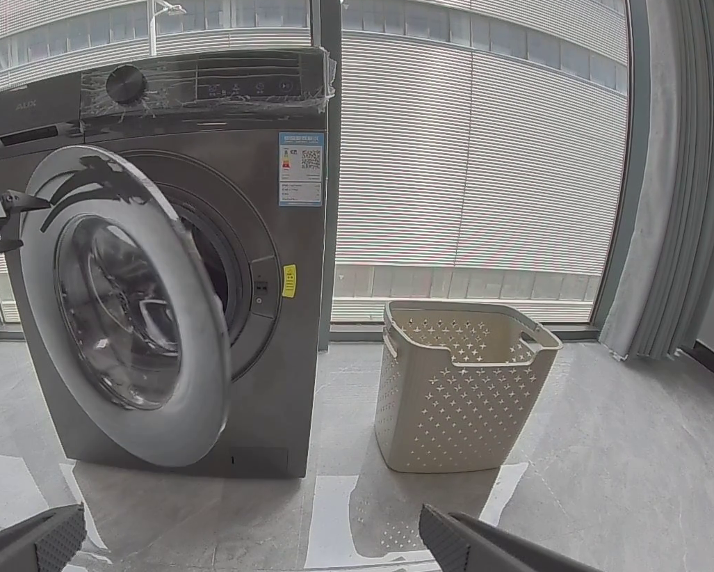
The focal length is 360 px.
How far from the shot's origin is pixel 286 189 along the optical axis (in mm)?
537

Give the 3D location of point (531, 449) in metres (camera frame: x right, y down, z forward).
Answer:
(0.517, 0.437, 0.967)

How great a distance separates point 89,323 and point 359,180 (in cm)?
100.1

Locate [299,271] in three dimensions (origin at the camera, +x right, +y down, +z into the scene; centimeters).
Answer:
(-9.1, -2.4, 58.3)

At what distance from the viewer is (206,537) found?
0.559 meters

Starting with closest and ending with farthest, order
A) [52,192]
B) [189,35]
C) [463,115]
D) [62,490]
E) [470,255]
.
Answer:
[52,192], [62,490], [189,35], [463,115], [470,255]

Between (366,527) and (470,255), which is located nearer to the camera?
(366,527)

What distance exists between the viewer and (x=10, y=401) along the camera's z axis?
2.469ft

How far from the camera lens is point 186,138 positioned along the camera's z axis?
1.564ft

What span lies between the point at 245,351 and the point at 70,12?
4.588 feet

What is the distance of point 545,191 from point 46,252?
169.0cm

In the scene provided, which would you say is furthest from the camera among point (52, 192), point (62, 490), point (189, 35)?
point (189, 35)

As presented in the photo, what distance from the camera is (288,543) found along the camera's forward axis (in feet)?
1.944

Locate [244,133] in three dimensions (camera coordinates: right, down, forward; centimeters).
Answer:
(-15.2, -22.6, 49.5)

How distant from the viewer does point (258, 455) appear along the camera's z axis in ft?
2.283

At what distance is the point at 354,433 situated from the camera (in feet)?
3.111

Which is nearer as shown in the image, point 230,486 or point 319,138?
point 319,138

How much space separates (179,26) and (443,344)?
1.314 m

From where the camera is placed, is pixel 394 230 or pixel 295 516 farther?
pixel 394 230

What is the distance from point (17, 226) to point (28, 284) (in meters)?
0.109

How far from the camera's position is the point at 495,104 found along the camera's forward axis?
1.313 metres

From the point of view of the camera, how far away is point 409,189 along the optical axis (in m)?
1.353

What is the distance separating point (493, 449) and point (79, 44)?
5.916 ft
